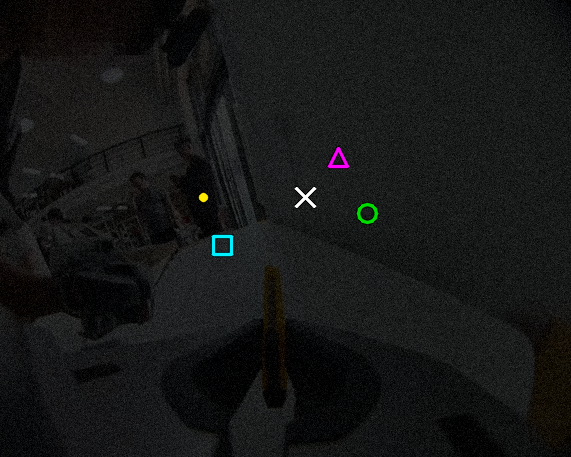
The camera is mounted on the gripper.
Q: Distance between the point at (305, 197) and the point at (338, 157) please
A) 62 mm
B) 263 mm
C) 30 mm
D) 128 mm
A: B
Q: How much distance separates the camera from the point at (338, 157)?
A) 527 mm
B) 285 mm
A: A
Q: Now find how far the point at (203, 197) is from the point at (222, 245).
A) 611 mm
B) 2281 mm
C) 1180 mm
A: C
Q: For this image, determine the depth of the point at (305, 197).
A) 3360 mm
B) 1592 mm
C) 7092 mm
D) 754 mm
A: D
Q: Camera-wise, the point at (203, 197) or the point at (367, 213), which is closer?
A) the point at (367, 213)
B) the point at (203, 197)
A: A
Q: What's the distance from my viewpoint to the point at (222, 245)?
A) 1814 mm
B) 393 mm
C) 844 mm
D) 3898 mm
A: C
